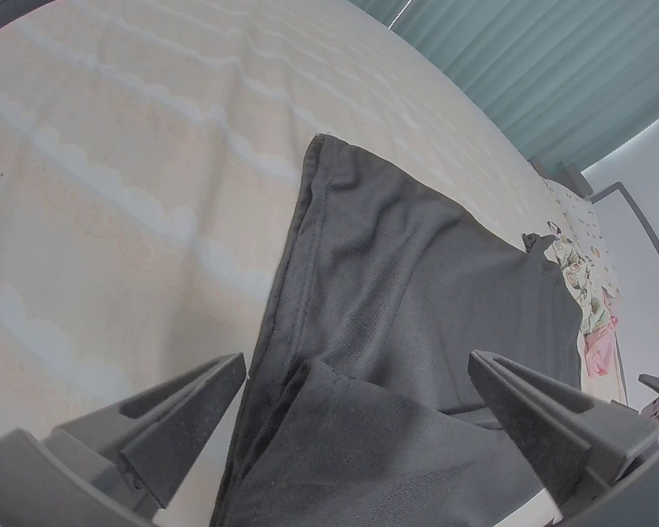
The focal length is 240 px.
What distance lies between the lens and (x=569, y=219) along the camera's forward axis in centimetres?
86.9

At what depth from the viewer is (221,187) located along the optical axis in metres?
0.133

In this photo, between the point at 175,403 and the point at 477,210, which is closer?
the point at 175,403

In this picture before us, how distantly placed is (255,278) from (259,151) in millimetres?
91

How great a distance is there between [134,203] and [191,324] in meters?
0.068

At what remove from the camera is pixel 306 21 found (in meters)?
0.328

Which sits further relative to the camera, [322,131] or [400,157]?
[400,157]

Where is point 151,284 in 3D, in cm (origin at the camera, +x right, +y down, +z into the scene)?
(-8.1, 1.1, 9.8)

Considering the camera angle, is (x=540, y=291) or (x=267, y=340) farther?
(x=540, y=291)

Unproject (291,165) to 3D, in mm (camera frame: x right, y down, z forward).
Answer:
(-28, -69, 166)

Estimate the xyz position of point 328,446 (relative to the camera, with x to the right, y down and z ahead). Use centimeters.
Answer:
(-0.2, 8.9, 10.4)

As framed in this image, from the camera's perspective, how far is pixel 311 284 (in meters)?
0.136

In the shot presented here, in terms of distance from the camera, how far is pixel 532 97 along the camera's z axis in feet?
3.213

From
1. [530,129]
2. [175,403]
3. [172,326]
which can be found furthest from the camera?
[530,129]

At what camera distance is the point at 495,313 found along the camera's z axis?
0.217 metres

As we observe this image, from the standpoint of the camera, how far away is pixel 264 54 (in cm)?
21.2

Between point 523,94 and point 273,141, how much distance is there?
1.751m

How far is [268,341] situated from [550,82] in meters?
1.897

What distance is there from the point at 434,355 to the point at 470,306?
72 mm

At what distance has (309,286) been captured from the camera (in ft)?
0.442

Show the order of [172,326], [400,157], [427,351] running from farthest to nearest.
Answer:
[400,157], [427,351], [172,326]

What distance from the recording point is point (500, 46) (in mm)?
828

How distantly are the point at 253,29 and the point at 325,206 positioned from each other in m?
0.290
